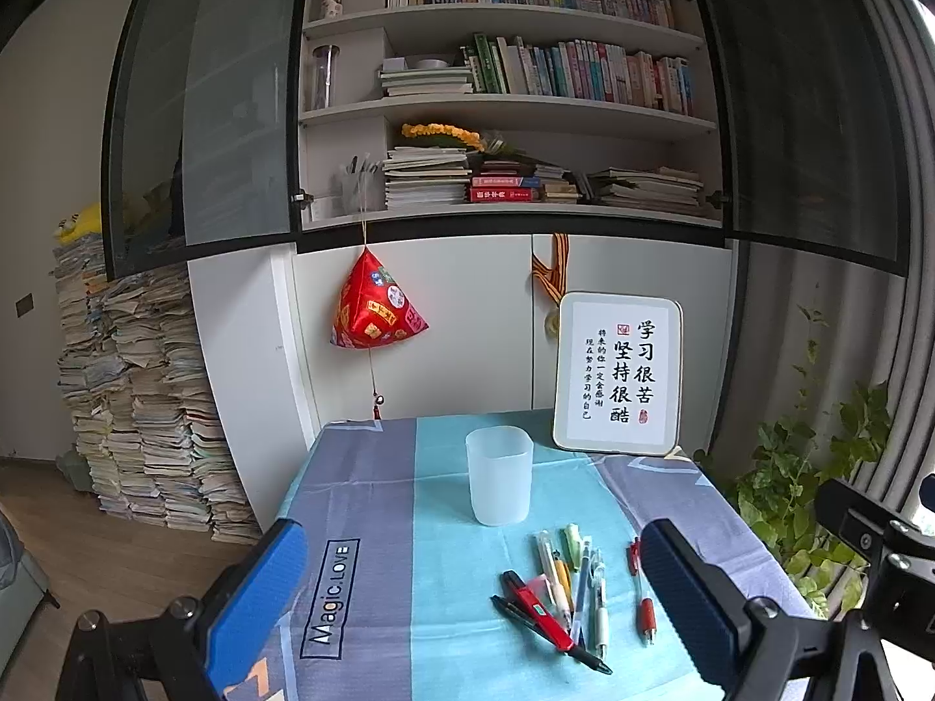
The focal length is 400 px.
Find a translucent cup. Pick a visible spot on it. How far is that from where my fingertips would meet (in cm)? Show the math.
Where the fingertips would meet: at (478, 512), depth ≈ 13.1 cm
Translucent cup: at (500, 475), depth ≈ 41.1 cm
Ahead = object depth - fingertip depth = 41.1 - 13.1 = 28.0 cm
Right of the fingertips ≈ 2.2 cm
Down from the fingertips ≈ 3.5 cm
Distance = sqrt(ahead^2 + right^2 + down^2) = sqrt(28.0^2 + 2.2^2 + 3.5^2) = 28.3 cm
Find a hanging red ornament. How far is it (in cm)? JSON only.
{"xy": [376, 313], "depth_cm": 69.1}
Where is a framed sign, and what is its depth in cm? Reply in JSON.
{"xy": [618, 372], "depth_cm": 56.2}
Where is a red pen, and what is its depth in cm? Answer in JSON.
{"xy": [645, 603], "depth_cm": 31.5}
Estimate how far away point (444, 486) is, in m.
0.51
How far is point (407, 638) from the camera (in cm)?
30.2
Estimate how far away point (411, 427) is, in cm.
66.5
